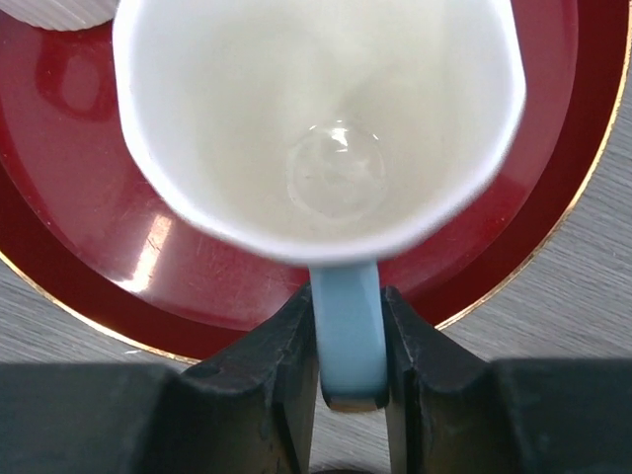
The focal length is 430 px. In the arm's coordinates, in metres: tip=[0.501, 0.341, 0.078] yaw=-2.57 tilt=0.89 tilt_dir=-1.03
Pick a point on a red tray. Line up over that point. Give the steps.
Red tray: at (52, 195)
Where the gripper would land: (348, 294)
Offset right in the image ≈ -0.135 m
Offset up in the image ≈ 0.041 m
Image right, in the arm's axes = (cos(yaw), sin(yaw)) = (cos(-2.57), sin(-2.57)) = (-0.841, -0.541)
Image up, in the arm's axes = (-sin(yaw), cos(yaw)) = (0.541, -0.841)
Move = offset right × image right + offset up × image up = -0.135 × (-0.841, -0.541) + 0.041 × (0.541, -0.841) = (0.136, 0.039) m
Target = tip + move = (0.501, 0.341) + (0.136, 0.039) = (0.637, 0.380) m
Distance to move = √(0.136² + 0.039²) = 0.141 m
Lined up already (within 0.02 m)? 0.141 ≥ 0.02, so no
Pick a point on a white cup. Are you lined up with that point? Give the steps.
White cup: at (323, 113)
Where the gripper would land: (348, 294)
Offset right in the image ≈ -0.007 m
Offset up in the image ≈ 0.052 m
Image right, in the arm's axes = (cos(yaw), sin(yaw)) = (cos(-2.57), sin(-2.57)) = (-0.841, -0.541)
Image up, in the arm's axes = (-sin(yaw), cos(yaw)) = (0.541, -0.841)
Move = offset right × image right + offset up × image up = -0.007 × (-0.841, -0.541) + 0.052 × (0.541, -0.841) = (0.034, -0.040) m
Target = tip + move = (0.501, 0.341) + (0.034, -0.040) = (0.535, 0.301) m
Distance to move = √(0.034² + (-0.040)²) = 0.052 m
Lined up (within 0.02 m)? 0.052 ≥ 0.02, so no
